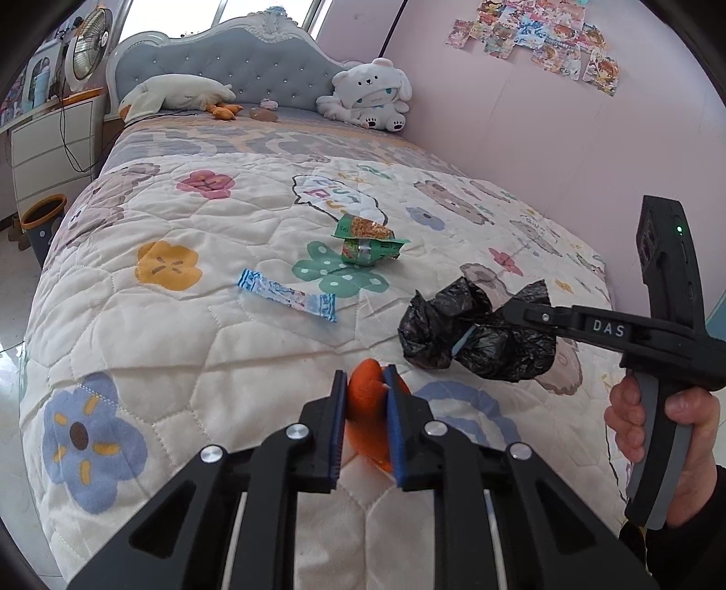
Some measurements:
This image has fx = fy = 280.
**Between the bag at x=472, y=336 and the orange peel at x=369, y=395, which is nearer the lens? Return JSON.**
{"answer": "orange peel"}

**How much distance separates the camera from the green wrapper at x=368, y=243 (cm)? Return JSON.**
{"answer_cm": 28.0}

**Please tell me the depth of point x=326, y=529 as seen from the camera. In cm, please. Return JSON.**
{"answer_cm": 10.2}

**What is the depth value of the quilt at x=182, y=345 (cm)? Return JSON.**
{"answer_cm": 14.3}

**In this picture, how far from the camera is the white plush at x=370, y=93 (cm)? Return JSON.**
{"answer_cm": 153.3}

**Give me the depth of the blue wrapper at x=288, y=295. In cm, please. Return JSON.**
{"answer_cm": 21.3}

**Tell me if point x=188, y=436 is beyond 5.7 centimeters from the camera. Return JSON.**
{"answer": true}

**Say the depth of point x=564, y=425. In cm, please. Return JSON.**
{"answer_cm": 21.0}

